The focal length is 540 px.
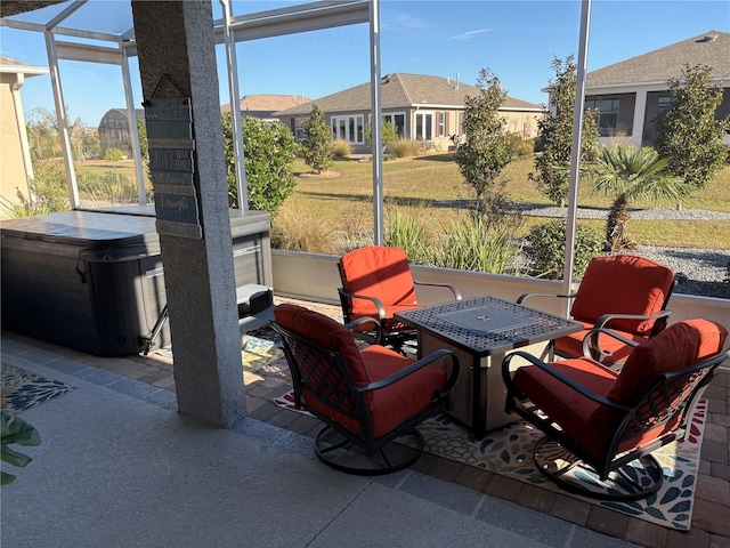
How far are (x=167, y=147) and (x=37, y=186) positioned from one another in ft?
23.8

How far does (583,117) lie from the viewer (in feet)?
15.0

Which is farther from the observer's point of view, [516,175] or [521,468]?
[516,175]

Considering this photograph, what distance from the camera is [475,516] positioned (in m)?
2.61

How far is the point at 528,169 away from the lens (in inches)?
204

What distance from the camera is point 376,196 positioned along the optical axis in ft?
18.6

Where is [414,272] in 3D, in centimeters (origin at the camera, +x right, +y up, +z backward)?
(53, 2, -574)

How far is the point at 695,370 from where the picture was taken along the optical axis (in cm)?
240

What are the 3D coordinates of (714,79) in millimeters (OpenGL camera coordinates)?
(2770, 1541, -4246)

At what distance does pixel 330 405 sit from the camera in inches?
117

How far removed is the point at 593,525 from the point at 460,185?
3.77 metres

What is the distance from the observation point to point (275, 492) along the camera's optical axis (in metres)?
2.85

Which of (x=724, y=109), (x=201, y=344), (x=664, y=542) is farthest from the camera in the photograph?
(x=724, y=109)

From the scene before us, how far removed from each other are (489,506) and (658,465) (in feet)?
3.43

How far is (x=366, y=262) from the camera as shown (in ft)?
15.3

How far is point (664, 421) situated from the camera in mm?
2668

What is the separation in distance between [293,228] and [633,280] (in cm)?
408

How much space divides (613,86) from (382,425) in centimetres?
356

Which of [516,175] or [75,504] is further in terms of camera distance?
[516,175]

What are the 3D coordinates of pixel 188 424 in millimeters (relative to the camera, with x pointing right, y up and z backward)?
(-1179, -1003, -3584)

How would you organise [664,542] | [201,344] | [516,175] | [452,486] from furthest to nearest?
[516,175] → [201,344] → [452,486] → [664,542]

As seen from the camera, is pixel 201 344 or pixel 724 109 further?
pixel 724 109

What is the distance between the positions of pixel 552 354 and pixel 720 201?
83.1 inches
